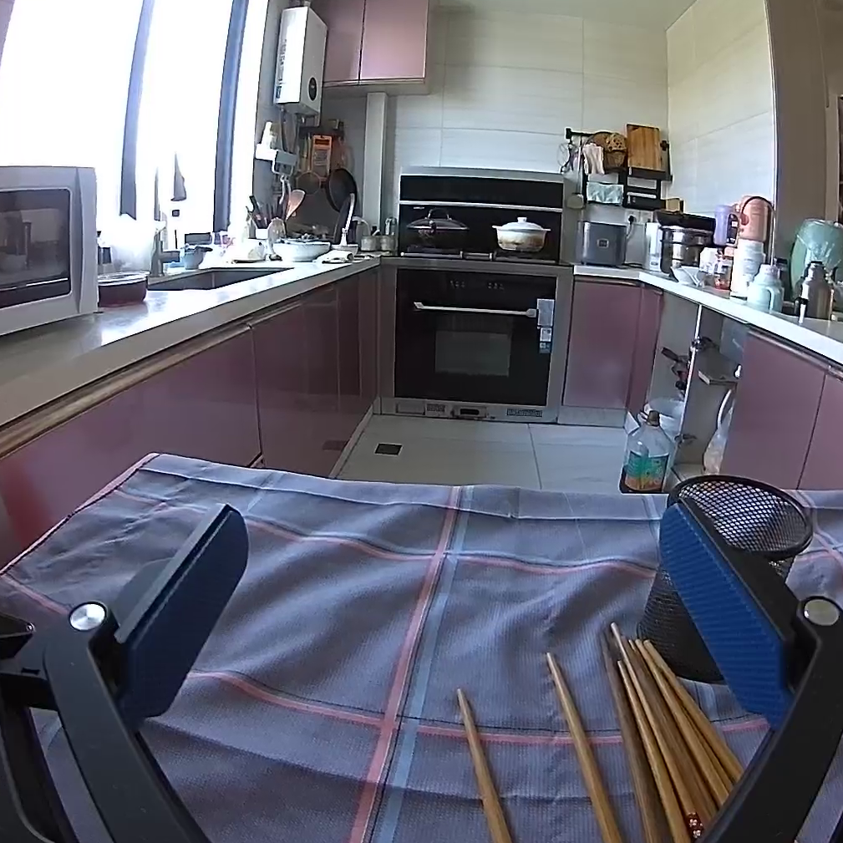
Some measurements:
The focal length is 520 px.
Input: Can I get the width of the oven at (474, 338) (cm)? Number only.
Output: 82.5
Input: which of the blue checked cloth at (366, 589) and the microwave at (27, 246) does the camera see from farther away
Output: microwave
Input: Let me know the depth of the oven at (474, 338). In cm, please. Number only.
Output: 243.8
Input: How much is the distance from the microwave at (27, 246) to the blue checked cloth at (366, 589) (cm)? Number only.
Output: 68.4
